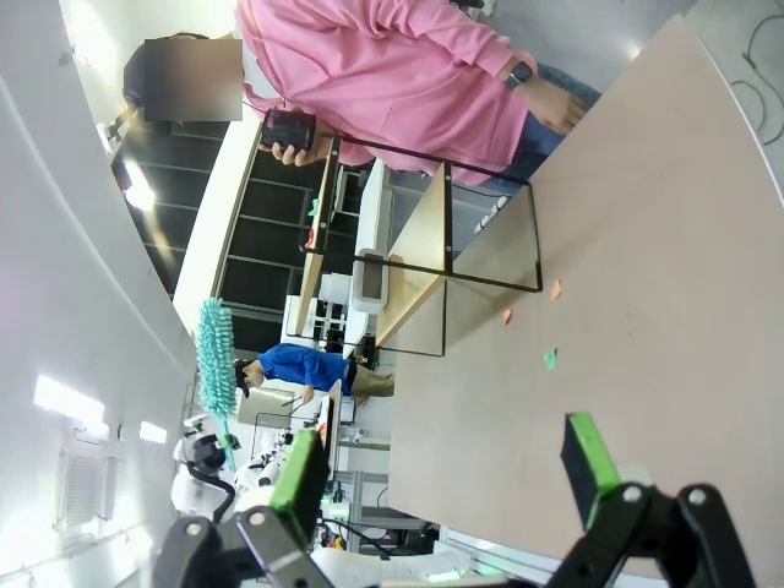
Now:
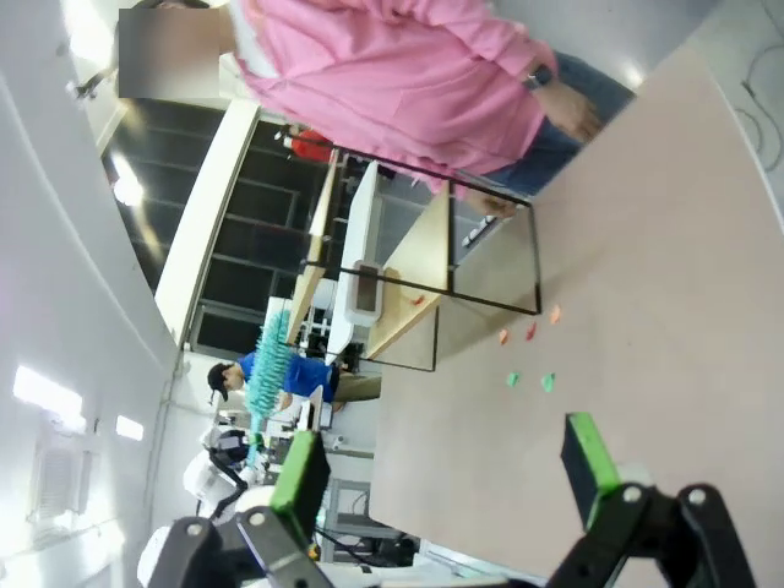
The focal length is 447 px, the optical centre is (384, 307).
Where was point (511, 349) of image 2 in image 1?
[514, 329]
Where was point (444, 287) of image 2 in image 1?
[442, 267]
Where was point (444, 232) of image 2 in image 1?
[441, 213]
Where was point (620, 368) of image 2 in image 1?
[620, 340]
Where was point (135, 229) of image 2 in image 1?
[148, 234]
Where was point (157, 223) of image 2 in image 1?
[171, 227]
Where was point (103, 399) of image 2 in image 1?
[125, 404]
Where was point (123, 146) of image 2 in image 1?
[133, 152]
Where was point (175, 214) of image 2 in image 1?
[189, 218]
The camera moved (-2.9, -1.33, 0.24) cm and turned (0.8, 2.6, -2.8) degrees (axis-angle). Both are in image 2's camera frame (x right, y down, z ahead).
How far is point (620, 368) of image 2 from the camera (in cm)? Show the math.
Same point in image 1: (620, 340)
Lens distortion: too large to triangulate
Depth by eye: about 45.0 cm
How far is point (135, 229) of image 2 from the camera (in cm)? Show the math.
Same point in image 1: (148, 234)
Lens distortion: too large to triangulate
Depth by eye: about 467.5 cm
